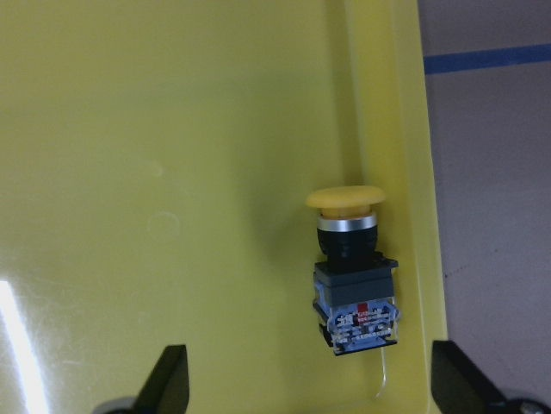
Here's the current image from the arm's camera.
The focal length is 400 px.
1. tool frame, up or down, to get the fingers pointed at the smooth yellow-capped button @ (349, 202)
Up
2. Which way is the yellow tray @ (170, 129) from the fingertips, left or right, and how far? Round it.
Left: 6 cm
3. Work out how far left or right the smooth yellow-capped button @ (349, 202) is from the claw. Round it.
Right: 2 cm
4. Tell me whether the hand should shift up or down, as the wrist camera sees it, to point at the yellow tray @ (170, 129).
Up
